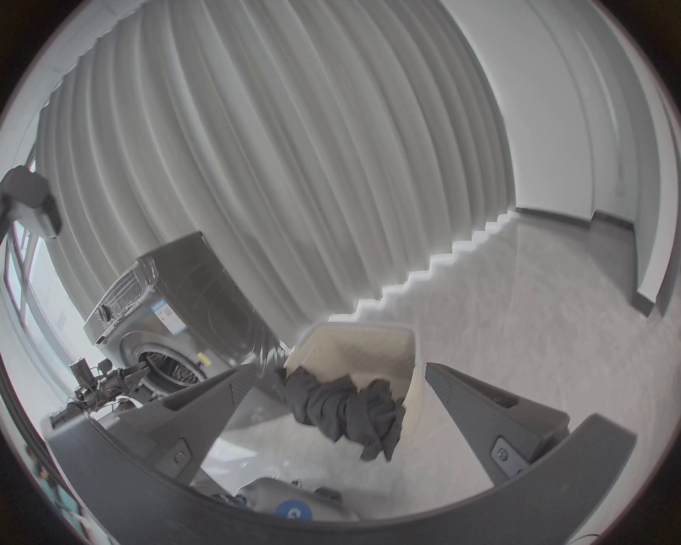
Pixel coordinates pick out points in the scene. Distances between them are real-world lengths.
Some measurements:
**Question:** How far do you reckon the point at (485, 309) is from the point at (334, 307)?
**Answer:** 83.2 cm.

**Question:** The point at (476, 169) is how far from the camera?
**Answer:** 99.9 cm.

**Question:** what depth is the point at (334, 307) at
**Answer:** 110.9 cm.

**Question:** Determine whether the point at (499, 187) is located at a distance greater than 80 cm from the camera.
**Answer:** Yes.

